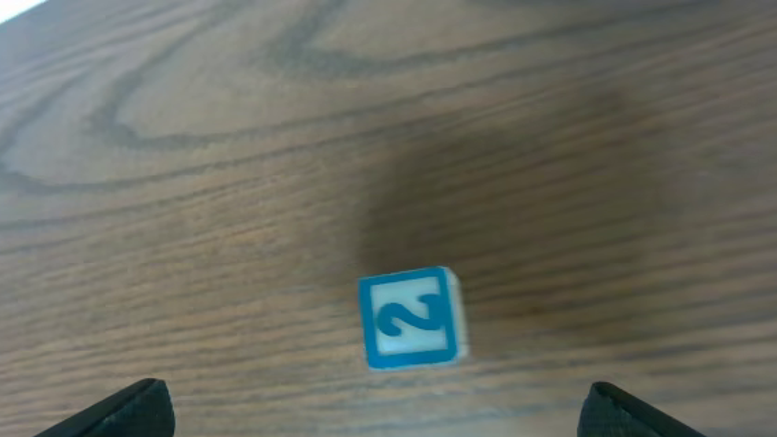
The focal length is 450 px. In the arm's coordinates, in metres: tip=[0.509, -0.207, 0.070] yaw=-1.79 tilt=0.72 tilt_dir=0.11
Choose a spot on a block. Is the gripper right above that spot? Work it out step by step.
Block: at (410, 300)
Where the gripper would land: (422, 379)
Offset right in the picture ≈ 0.001 m
Offset up in the picture ≈ 0.026 m
Picture right, in the arm's axes = (cos(yaw), sin(yaw)) = (cos(-1.79), sin(-1.79)) = (-0.217, -0.976)
Picture up, in the arm's axes = (-sin(yaw), cos(yaw)) = (0.976, -0.217)
Move = offset right × picture right + offset up × picture up = 0.001 × (-0.217, -0.976) + 0.026 × (0.976, -0.217) = (0.025, -0.007) m
Target = tip + move = (0.509, -0.207) + (0.025, -0.007) = (0.534, -0.214) m
Length of the move = √(0.025² + (-0.007)²) = 0.026 m
Lined up (within 0.02 m)? 0.026 ≥ 0.02, so no
